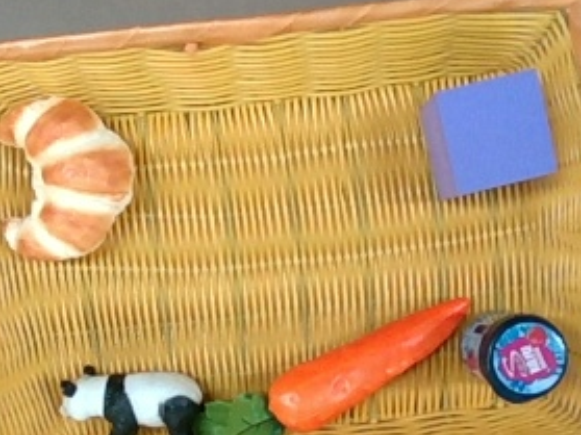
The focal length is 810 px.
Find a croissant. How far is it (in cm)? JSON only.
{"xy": [80, 161], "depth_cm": 48.1}
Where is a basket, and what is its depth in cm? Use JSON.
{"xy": [284, 227], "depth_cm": 52.7}
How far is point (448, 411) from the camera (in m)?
0.535
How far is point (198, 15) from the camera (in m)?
0.518
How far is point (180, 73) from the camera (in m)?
0.496
